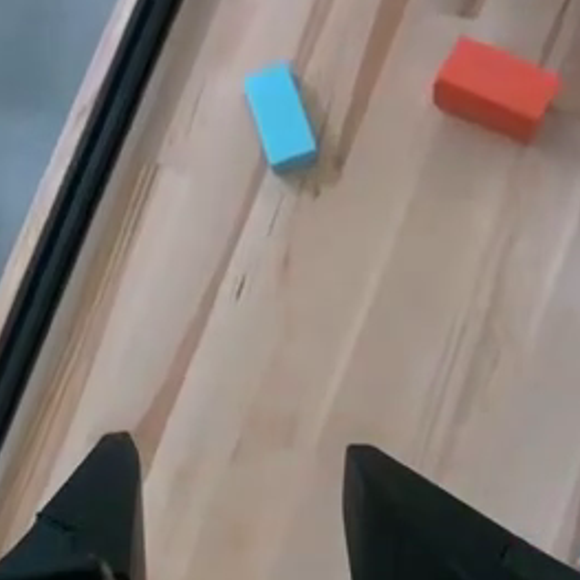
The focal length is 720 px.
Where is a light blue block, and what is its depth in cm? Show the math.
Position in the image: (274, 95)
Edge pixels: (263, 68), (296, 167)
Span in the image = sqrt((296 - 263)^2 + (167 - 68)^2) = 104 px
Real span: about 6.6 cm
Distance from the camera = focal length * real span / span in the image = 720 * 6.6 / 104 = 45.7 cm
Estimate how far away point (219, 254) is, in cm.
43.7
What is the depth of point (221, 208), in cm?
44.1
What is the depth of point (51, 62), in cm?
150.7
